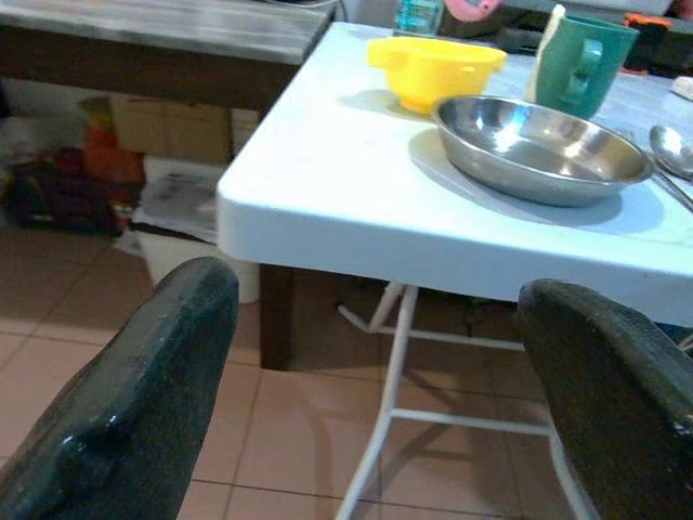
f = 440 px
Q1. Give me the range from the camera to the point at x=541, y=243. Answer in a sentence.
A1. The distance between the lens and the point at x=541, y=243 is 0.253 metres.

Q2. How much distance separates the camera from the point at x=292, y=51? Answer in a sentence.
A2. The point at x=292, y=51 lies at roughly 0.586 metres from the camera.

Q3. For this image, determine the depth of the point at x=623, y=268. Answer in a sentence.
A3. The image puts the point at x=623, y=268 at a depth of 0.248 metres.

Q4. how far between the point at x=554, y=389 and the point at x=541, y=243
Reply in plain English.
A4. Straight-line distance, the point at x=554, y=389 to the point at x=541, y=243: 0.184 metres.

